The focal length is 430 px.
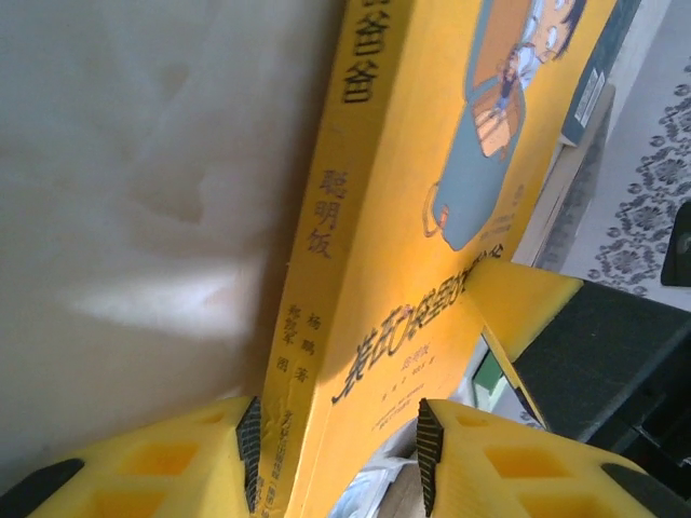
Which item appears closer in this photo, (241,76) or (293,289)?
(241,76)

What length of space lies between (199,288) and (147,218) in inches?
0.76

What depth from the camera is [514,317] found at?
14.4 cm

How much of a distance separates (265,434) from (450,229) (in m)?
0.078

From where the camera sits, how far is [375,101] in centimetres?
7.7

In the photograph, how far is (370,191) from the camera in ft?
0.268

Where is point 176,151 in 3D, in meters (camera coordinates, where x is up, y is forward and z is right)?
(0.018, 0.068, -0.026)

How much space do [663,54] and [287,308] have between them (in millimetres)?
623

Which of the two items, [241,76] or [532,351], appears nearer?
[241,76]

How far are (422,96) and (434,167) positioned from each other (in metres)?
0.021

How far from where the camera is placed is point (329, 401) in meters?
0.104

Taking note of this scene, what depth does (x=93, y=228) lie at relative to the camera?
0.062 m

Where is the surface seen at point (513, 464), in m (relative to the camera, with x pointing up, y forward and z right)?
(-0.032, 0.067, 0.028)

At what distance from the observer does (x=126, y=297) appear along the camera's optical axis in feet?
0.233

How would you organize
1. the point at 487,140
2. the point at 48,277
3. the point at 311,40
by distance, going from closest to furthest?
the point at 48,277 → the point at 311,40 → the point at 487,140

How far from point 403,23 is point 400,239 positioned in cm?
4.6

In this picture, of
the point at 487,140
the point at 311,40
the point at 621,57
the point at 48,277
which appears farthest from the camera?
the point at 621,57

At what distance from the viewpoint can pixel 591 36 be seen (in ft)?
0.567

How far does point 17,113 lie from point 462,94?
8.6cm

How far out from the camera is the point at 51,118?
0.052 m

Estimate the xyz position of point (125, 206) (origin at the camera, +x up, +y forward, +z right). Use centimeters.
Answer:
(0.9, 6.5, -3.3)

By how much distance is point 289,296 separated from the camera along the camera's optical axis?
0.093 meters

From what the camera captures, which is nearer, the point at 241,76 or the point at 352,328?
the point at 241,76
